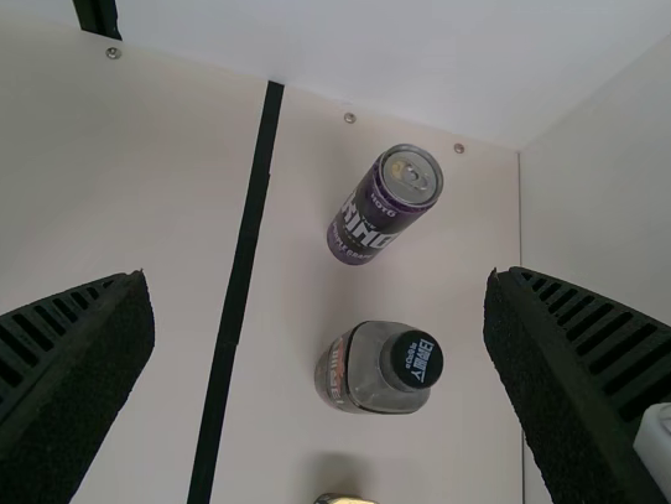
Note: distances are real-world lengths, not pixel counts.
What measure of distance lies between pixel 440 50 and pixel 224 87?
0.231 meters

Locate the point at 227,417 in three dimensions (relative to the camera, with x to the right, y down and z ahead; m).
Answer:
(-0.094, 0.145, 0.426)

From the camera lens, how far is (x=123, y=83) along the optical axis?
50.0 cm

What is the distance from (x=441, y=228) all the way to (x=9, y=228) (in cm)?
42.0

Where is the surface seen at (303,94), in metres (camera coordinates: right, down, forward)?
(-0.035, -0.179, 0.554)

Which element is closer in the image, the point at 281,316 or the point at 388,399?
the point at 388,399

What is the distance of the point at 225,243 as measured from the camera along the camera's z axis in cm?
47.5

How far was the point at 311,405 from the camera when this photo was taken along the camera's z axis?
449 mm

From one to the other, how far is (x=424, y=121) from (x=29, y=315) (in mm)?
551

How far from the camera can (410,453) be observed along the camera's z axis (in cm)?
45.9

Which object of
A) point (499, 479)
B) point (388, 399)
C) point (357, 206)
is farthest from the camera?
point (499, 479)

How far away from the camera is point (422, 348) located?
1.043 feet

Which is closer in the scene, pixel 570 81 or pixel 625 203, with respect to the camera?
pixel 625 203

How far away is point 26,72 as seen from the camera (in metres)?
0.477

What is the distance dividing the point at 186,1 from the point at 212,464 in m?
0.418

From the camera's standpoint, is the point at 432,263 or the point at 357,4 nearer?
the point at 357,4

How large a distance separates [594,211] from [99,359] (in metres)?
0.487

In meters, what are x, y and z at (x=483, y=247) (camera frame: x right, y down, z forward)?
(0.171, -0.006, 0.555)

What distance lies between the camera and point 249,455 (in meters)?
0.422

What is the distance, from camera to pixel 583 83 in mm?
493

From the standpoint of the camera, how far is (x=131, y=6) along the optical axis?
0.473m

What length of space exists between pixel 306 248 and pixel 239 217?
73 mm

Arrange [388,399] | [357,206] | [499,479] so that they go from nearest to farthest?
1. [388,399]
2. [357,206]
3. [499,479]
